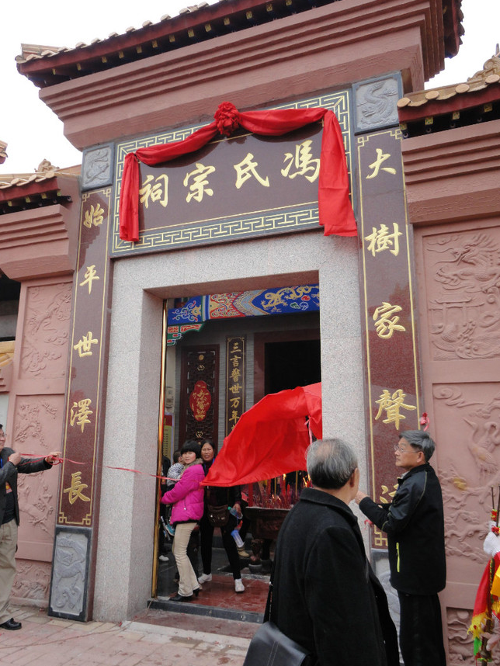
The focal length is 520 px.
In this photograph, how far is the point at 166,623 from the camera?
4.28 meters

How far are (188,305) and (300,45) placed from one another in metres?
4.41

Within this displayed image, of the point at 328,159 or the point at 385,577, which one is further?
the point at 328,159

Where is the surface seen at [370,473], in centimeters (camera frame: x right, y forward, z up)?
(87, 375, -101)

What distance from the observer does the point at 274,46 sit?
4593 mm

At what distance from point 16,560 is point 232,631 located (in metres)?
2.27

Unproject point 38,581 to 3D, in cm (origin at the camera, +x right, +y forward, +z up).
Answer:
(-196, 484, -230)

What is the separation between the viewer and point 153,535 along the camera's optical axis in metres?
4.84

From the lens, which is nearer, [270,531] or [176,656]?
[176,656]

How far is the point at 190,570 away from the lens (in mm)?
4754

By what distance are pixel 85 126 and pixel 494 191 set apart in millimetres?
3937

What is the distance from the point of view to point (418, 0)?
412cm

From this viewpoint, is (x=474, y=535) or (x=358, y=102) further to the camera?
(x=358, y=102)

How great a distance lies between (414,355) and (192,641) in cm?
273

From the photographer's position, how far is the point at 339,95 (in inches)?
175

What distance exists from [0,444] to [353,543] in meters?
3.65

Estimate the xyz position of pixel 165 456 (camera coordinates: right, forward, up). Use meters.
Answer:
(-1.33, 8.24, -1.95)

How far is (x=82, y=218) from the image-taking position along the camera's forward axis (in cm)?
528

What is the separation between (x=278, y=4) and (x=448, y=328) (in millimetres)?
3112

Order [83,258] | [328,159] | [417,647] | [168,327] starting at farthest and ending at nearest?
1. [168,327]
2. [83,258]
3. [328,159]
4. [417,647]

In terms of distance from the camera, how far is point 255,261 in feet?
14.9

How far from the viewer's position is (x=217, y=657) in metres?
3.67

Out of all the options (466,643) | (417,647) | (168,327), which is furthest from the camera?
(168,327)
